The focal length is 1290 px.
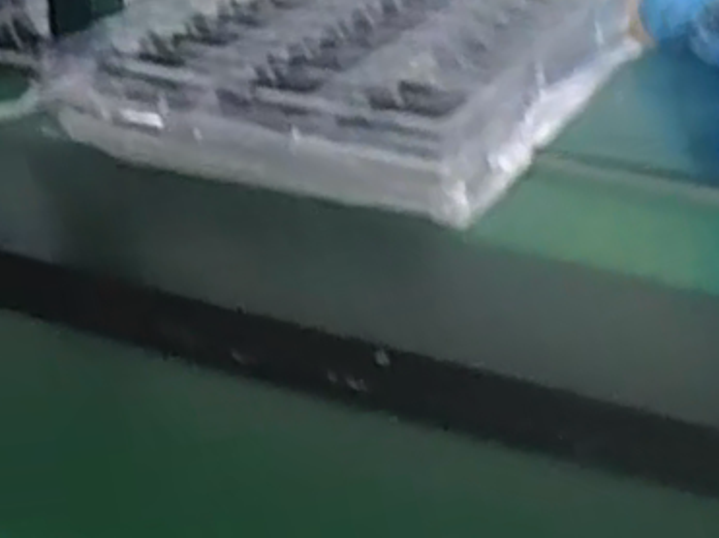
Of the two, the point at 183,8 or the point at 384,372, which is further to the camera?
the point at 183,8

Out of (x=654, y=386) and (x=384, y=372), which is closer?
(x=384, y=372)

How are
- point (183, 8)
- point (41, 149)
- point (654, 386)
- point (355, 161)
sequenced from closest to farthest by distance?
point (654, 386) < point (355, 161) < point (41, 149) < point (183, 8)

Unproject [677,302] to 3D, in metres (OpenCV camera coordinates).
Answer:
(0.181, 0.019, 0.727)

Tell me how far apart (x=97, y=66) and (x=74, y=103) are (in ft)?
0.10

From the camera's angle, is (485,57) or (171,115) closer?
(171,115)

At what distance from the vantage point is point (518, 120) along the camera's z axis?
89.4 cm

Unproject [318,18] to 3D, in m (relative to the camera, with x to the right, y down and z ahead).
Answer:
(-0.031, -0.194, 1.019)

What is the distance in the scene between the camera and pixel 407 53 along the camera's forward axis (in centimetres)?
96.3

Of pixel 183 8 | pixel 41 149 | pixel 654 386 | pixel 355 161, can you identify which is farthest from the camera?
pixel 183 8

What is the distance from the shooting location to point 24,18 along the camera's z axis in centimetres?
105.1

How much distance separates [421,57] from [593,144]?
143 millimetres

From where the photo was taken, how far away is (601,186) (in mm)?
875

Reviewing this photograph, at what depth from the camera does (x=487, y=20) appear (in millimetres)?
1048

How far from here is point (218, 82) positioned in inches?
34.46

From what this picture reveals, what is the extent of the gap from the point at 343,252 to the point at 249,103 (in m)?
0.12

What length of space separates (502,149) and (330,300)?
15.1 centimetres

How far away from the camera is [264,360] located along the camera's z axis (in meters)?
0.63

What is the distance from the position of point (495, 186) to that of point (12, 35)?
0.43m

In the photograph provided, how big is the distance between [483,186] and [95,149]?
0.878ft

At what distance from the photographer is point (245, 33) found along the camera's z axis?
97.3 cm

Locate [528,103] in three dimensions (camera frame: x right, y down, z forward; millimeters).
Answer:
(119, -117, 912)

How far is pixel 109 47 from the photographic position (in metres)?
0.93
